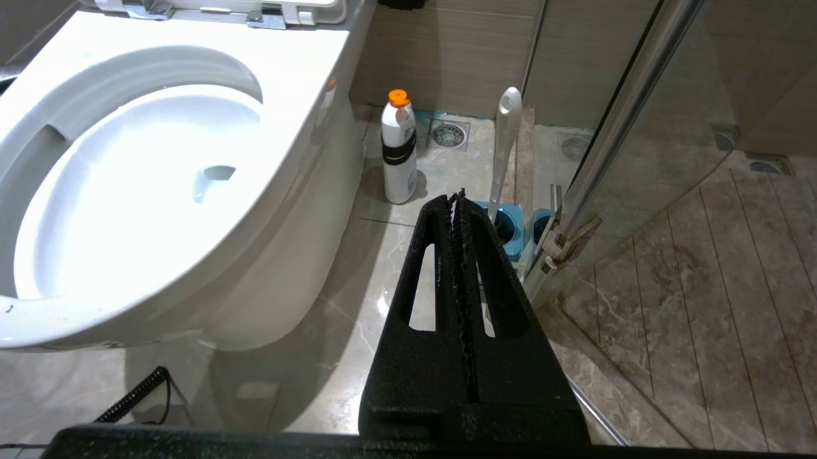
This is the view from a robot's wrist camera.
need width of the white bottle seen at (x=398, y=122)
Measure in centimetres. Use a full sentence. In reality, the white bottle seen at (x=398, y=122) is 6.4 cm wide.
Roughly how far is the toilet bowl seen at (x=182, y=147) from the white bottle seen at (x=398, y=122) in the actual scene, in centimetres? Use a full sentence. Taking depth into account, the toilet bowl seen at (x=182, y=147) and the white bottle seen at (x=398, y=122) are 35.4 cm apart.
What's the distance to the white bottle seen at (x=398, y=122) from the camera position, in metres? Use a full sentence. In camera coordinates, the white bottle seen at (x=398, y=122) has a depth of 0.728 m.
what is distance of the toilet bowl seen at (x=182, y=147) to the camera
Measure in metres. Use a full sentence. The toilet bowl seen at (x=182, y=147) appears at a camera distance of 0.647 m.
